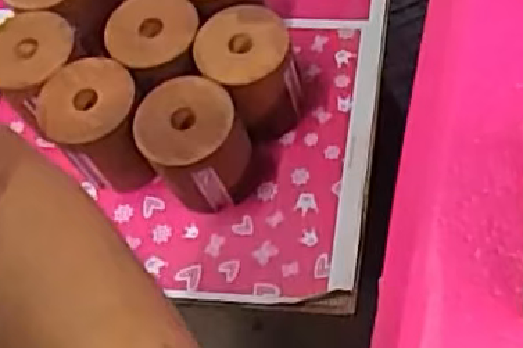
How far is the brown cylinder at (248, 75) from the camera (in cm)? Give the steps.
Edge pixels: (207, 19), (294, 126)
Actual size ≈ 12.2 cm
Size in the image = √((294 − 207)² + (126 − 19)²) = 138 px
Focal length ≈ 810 px
Distance from the camera = focal length × actual size ÷ size in the image = 810 × 12.2 ÷ 138 = 71.6 cm
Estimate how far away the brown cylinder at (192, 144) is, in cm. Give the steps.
Edge pixels: (156, 87), (239, 199)
Actual size ≈ 11.8 cm
Size in the image = √((239 − 156)² + (199 − 87)²) = 139 px
Distance from the camera = focal length × actual size ÷ size in the image = 810 × 11.8 ÷ 139 = 68.8 cm
